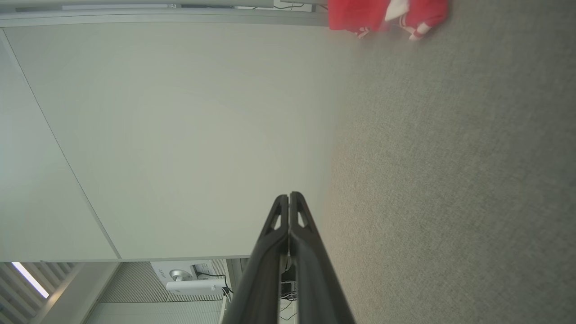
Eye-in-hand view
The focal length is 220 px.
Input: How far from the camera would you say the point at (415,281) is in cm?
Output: 20.1
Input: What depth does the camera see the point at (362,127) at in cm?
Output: 30.9
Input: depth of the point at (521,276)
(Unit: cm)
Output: 11.8
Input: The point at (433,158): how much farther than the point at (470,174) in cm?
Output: 3.1
